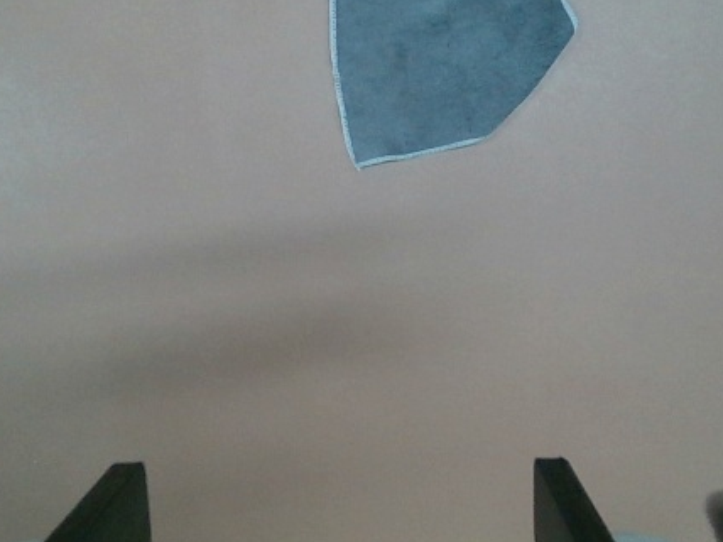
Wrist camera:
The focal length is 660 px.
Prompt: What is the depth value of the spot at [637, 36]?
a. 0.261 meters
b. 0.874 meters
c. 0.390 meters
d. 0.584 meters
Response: d

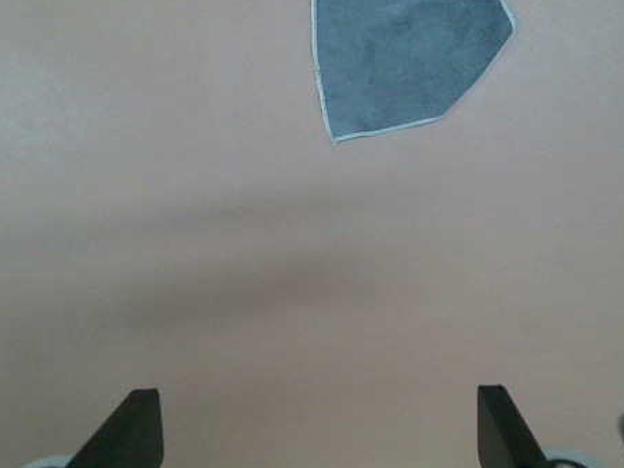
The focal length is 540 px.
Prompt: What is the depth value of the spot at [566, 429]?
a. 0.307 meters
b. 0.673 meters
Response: b

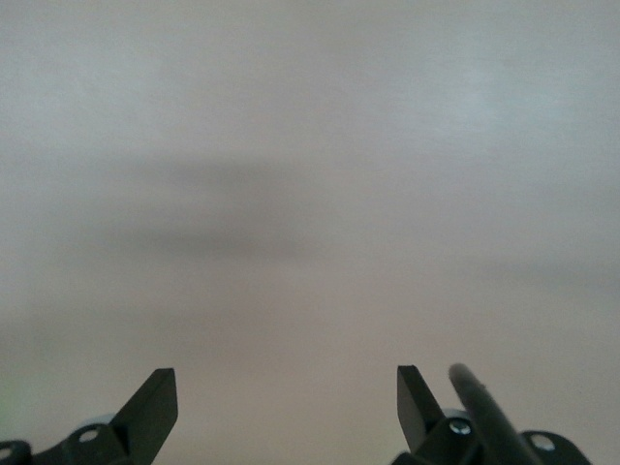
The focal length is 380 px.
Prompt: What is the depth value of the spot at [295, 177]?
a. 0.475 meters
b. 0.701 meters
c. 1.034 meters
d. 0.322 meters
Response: a

